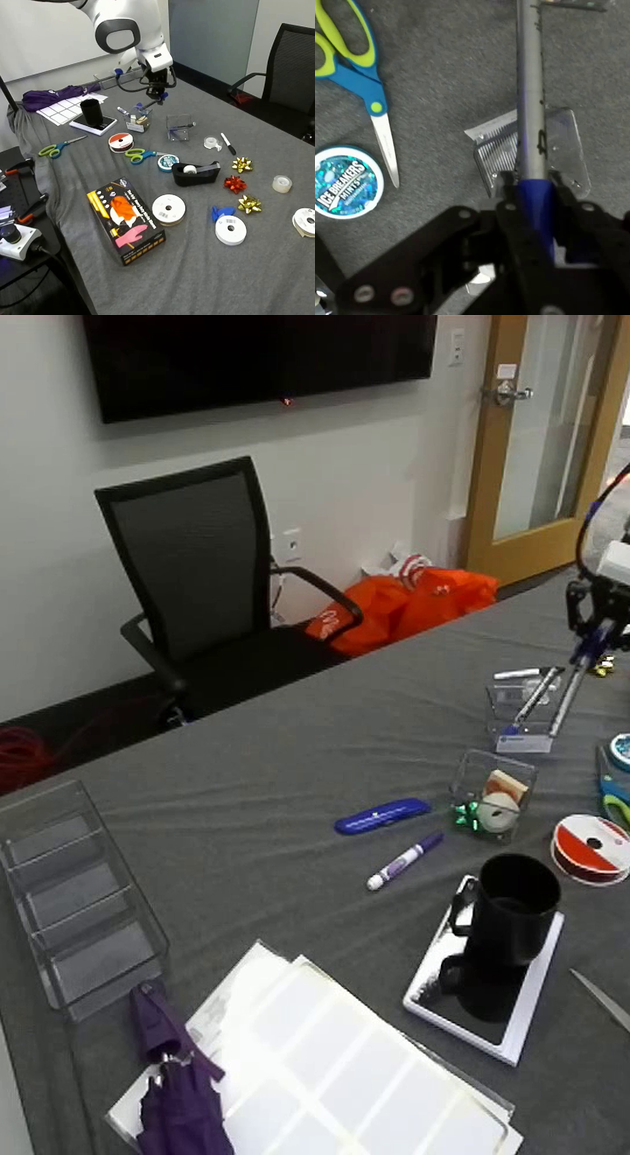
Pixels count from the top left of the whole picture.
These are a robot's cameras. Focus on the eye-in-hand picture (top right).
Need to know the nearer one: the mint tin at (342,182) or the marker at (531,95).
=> the marker
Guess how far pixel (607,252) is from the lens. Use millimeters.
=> 93 mm
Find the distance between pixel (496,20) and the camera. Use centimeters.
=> 32.2 cm
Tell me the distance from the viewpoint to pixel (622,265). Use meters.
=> 0.087 m
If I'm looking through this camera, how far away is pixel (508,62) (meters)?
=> 0.340 m
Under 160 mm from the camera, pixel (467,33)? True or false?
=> false
